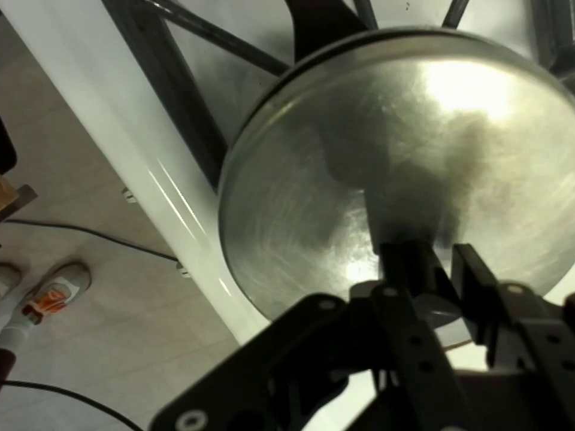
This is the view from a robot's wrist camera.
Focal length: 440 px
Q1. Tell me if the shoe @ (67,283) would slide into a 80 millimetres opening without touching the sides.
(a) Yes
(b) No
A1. b

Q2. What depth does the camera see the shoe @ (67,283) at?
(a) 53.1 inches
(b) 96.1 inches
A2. a

